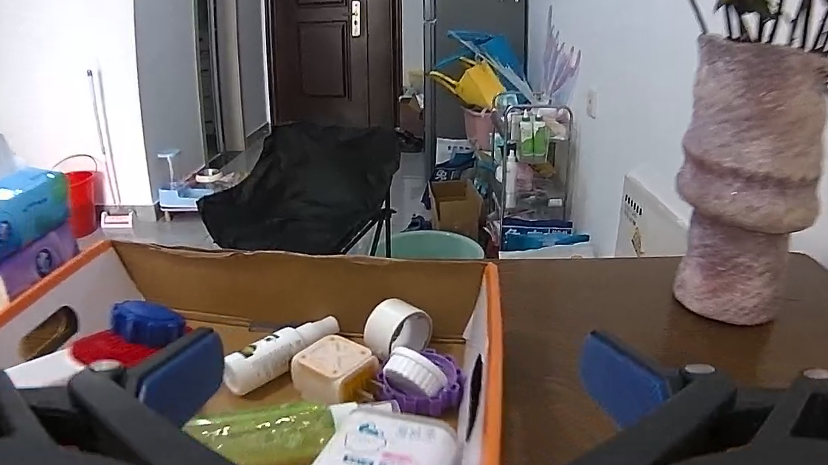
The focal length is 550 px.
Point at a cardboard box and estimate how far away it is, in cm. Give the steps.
Pixel: (458, 202)
Edges: (433, 212), (481, 208)
Size in pixels = sqrt((481 - 433)^2 + (212 - 208)^2) = 48 px
True size: about 19.9 cm
Depth = focal length * true size / size in pixels = 550 * 19.9 / 48 = 228.0 cm
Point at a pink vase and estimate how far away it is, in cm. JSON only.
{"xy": [748, 179], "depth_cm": 37.0}
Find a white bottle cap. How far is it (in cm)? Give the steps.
Pixel: (408, 372)
Edges: (389, 359), (440, 391)
Size in pixels = sqrt((440 - 389)^2 + (391 - 359)^2) = 60 px
True size: about 3.7 cm
Depth = focal length * true size / size in pixels = 550 * 3.7 / 60 = 33.9 cm
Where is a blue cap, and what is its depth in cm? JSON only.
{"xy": [142, 322], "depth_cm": 31.9}
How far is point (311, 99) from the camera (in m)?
4.728
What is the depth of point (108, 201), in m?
2.696
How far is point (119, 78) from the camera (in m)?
2.484
